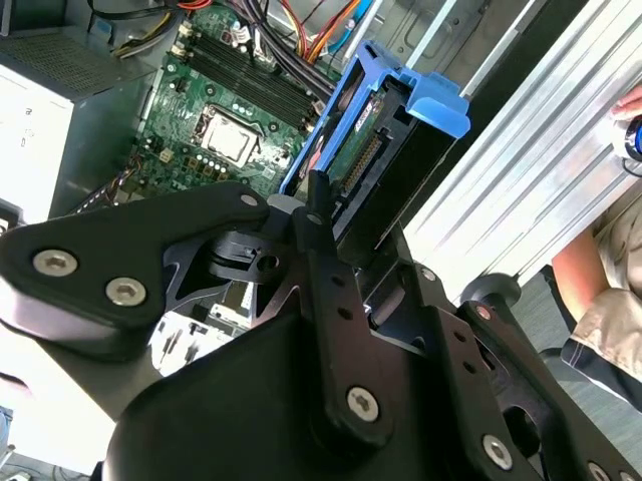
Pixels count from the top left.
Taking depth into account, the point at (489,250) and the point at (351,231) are 43 cm apart.
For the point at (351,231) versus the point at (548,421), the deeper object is the point at (351,231).
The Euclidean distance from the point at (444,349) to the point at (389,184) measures 6 cm.
